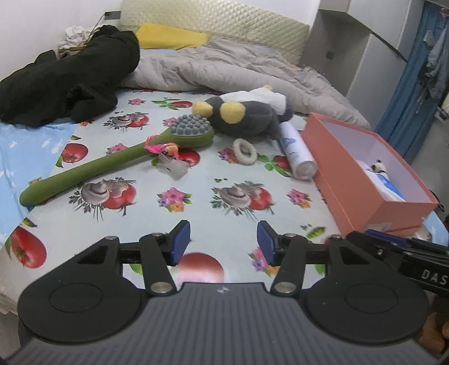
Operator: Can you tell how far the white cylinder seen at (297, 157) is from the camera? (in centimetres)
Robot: Roughly 47.0 cm.
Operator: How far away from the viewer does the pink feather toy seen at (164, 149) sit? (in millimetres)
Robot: Depth: 402 mm.
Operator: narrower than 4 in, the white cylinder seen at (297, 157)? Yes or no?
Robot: yes
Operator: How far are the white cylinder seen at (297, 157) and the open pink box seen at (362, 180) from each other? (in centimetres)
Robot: My estimate is 17.0 cm.
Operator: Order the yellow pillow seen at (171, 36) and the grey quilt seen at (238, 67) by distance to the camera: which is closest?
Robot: That's the grey quilt.
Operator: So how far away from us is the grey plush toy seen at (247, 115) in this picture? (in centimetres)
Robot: It's 45.5 cm away.
